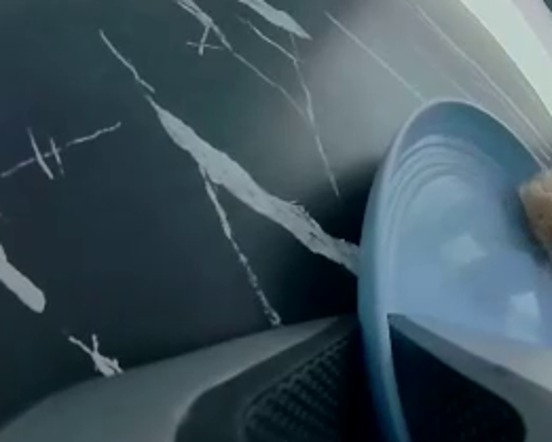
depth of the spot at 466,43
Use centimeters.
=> 31.6 cm.
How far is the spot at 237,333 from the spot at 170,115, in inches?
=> 3.0 in.
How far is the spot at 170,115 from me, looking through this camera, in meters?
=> 0.111 m.
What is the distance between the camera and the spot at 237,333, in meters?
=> 0.098 m.
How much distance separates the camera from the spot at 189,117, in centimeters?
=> 11.5 cm.
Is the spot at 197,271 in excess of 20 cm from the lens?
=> No.
